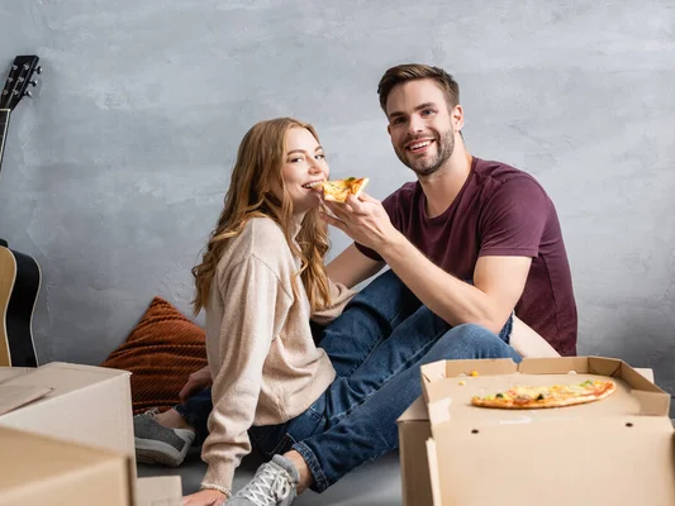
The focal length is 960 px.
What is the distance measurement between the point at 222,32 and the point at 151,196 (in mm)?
592

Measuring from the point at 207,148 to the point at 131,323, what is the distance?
663 millimetres

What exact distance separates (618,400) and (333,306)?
1.19 m

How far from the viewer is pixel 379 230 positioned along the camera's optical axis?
218 centimetres

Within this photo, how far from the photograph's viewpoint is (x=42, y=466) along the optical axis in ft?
2.33

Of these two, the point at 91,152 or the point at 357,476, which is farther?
the point at 91,152

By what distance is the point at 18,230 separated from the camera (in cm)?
334

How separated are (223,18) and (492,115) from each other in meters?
0.93

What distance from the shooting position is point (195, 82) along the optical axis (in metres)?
3.16

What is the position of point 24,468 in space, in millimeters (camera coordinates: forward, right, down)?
(704, -228, 158)

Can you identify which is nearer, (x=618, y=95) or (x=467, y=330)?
(x=467, y=330)

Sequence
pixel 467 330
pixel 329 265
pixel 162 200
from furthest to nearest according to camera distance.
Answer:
pixel 162 200 → pixel 329 265 → pixel 467 330

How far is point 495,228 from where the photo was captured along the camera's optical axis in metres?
2.35

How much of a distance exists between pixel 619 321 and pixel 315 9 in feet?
4.52

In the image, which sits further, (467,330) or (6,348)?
(6,348)

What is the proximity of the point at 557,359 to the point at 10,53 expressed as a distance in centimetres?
238

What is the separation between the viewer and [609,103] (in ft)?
9.57

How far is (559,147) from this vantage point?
9.70 ft

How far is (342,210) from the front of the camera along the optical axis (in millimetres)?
2180

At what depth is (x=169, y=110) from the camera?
125 inches

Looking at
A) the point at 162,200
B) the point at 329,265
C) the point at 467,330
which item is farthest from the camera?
the point at 162,200

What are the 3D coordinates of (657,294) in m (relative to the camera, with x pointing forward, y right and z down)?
(2.97, 0.99, 0.13)

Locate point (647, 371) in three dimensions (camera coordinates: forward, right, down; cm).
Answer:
(153, 50, 19)
